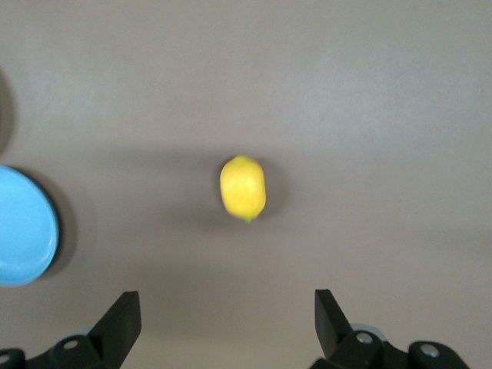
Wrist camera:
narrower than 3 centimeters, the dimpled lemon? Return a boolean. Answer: False
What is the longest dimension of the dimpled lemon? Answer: 8.7 centimeters.
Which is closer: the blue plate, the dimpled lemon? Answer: The dimpled lemon.
